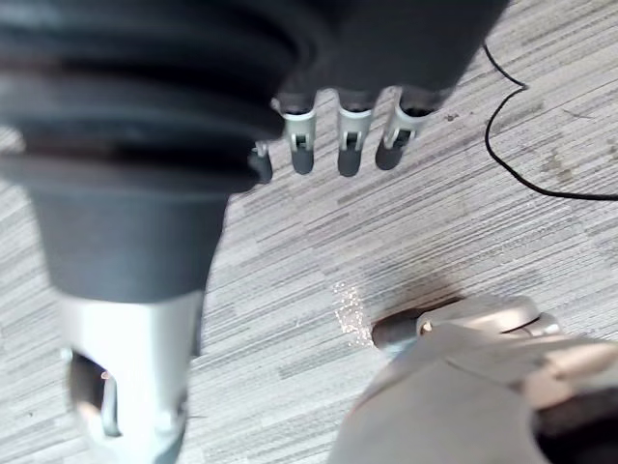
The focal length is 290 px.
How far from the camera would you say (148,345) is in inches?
3.28

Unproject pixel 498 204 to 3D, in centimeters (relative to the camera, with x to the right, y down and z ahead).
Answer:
(37.7, -7.3, 55.3)

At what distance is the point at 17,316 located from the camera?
0.818 metres

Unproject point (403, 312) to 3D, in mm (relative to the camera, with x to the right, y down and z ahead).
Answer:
(197, 135, 559)

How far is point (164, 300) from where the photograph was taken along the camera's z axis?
0.079m

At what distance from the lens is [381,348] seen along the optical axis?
545 mm

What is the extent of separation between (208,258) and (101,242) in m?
0.024

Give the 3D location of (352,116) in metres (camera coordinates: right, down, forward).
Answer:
(0.025, -0.060, 0.138)

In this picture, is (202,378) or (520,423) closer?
(520,423)

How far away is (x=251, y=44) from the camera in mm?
43

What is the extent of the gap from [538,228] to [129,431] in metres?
0.661

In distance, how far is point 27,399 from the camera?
75.8 centimetres

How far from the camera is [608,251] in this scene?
498 millimetres

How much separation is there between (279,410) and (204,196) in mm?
633

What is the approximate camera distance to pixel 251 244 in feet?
2.181

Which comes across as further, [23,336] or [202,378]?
[23,336]

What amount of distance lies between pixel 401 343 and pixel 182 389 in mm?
500

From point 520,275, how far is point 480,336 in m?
0.426

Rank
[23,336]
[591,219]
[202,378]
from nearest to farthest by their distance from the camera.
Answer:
[591,219] < [202,378] < [23,336]

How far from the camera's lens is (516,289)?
1.703 feet

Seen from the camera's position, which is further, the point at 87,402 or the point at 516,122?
the point at 516,122

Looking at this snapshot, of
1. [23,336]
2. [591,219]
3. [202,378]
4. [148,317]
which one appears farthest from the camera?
[23,336]

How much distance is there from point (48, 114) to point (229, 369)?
2.132 feet
